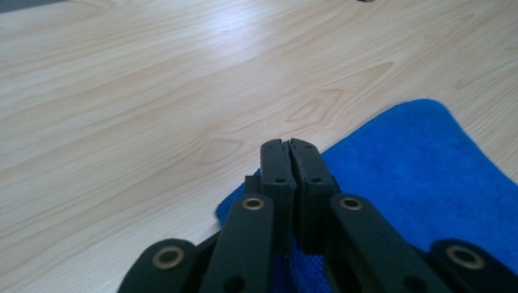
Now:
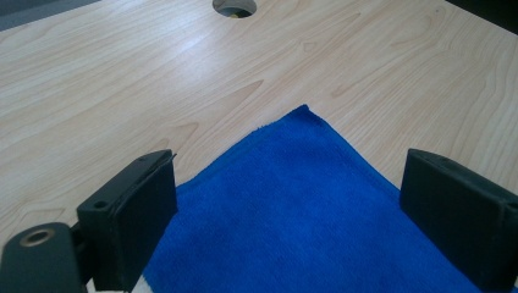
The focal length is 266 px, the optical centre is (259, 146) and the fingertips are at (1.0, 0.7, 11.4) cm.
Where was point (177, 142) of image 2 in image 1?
[327, 102]
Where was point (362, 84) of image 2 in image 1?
[482, 81]
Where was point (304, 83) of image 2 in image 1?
[429, 71]
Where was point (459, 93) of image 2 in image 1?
out of view
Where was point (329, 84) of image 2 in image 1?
[451, 76]
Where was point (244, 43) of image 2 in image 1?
[372, 25]
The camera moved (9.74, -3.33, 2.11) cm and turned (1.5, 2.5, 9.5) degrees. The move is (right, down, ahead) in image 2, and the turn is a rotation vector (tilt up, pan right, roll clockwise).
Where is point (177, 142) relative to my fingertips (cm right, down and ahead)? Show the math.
Match in image 1: (327, 102)
Lens distortion: small
Without the rotation = (327, 102) rotated by (-1.5, -2.5, -9.5) degrees = (307, 100)
Disparity in x = 307 - 177 = 130 px
Pixels from centre = 307 - 259 = 48 px
Depth = (focal length * move right - pixels from centre * move ahead) / disparity = (266 * 9.74 - 48 * 2.11) / 130 = (2590.84 - 101.28) / 130 = 2489.56 / 130 = 19.2 cm
Right of the camera = (x - centre x) * depth / focal length = (177 - 259) * 19.2 / 266 = -5.9 cm
Down from the camera = (y - centre y) * depth / focal length = (142 - 146) * 19.2 / 266 = -0.3 cm
Offset = (right, down, depth) - fingertips = (-5.9, -0.3, 19.2) - (1.0, 0.7, 11.4) = (-6.9, -1.0, 7.8) cm
If I closed now, would that point be between the fingertips? no
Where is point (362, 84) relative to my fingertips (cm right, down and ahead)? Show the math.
Match in image 1: (482, 81)
Lens distortion: small
Without the rotation = (482, 81) rotated by (-1.5, -2.5, -9.5) degrees = (449, 57)
Disparity in x = 449 - 362 = 87 px
Pixels from centre = 449 - 259 = 190 px
Depth = (focal length * move right - pixels from centre * move ahead) / disparity = (266 * 9.74 - 190 * 2.11) / 87 = (2590.84 - 400.9) / 87 = 2189.94 / 87 = 25.2 cm
Right of the camera = (x - centre x) * depth / focal length = (362 - 259) * 25.2 / 266 = 9.8 cm
Down from the camera = (y - centre y) * depth / focal length = (84 - 146) * 25.2 / 266 = -5.9 cm
Offset = (right, down, depth) - fingertips = (9.8, -5.9, 25.2) - (1.0, 0.7, 11.4) = (8.8, -6.6, 13.8) cm
If I closed now, would that point be between the fingertips? no
